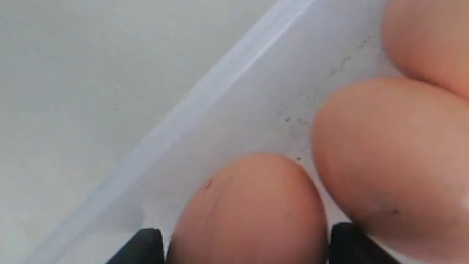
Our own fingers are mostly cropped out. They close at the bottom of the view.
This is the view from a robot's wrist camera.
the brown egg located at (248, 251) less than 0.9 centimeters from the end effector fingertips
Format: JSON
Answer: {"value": false}
